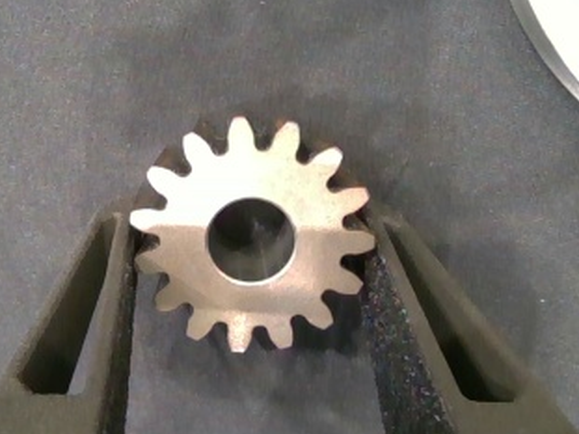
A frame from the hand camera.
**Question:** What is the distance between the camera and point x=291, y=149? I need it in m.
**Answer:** ~0.108 meters

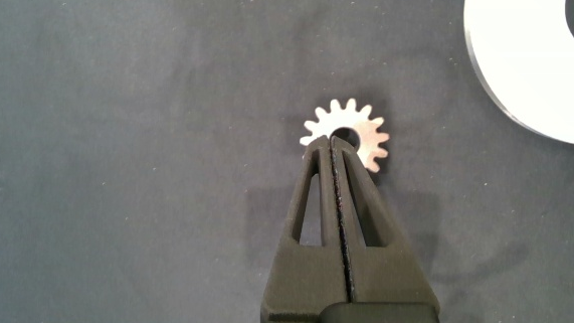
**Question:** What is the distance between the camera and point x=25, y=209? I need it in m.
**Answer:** ~0.207 meters

